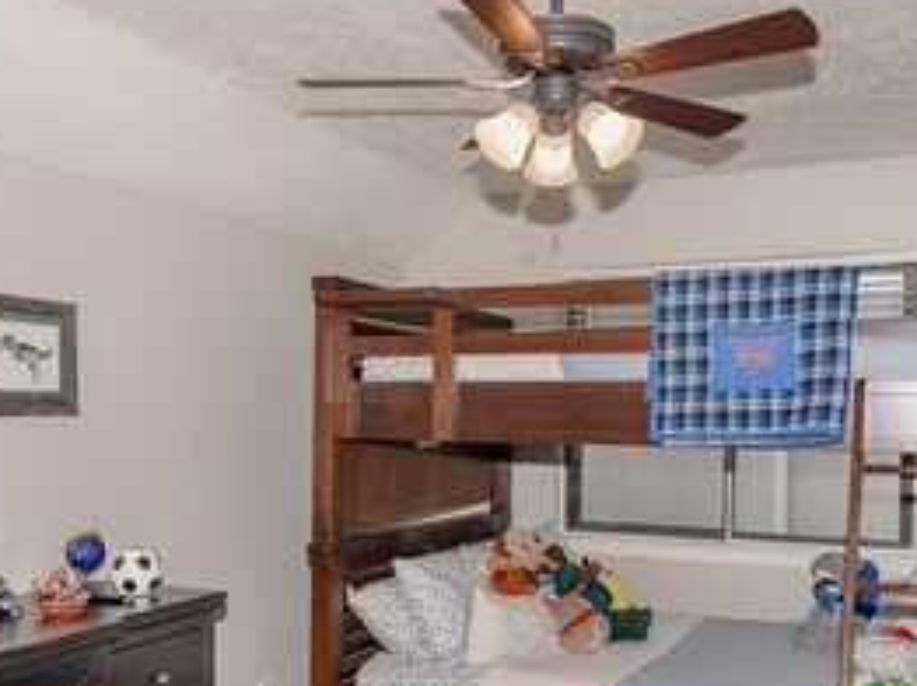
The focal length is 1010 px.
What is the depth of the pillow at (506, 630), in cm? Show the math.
Opposite edges: (465, 639), (559, 639)
Actual size ≈ 32.6 cm
Size in pixels = 559 − 465 = 94 px
Depth = focal length × actual size / size in pixels = 1010 × 32.6 / 94 = 350.3 cm
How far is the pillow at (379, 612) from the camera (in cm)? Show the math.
Opposite edges: (372, 580), (405, 655)
Actual size ≈ 29.6 cm
Size in pixels = √((405 − 372)² + (655 − 580)²) = 82 px
Depth = focal length × actual size / size in pixels = 1010 × 29.6 / 82 = 364.6 cm
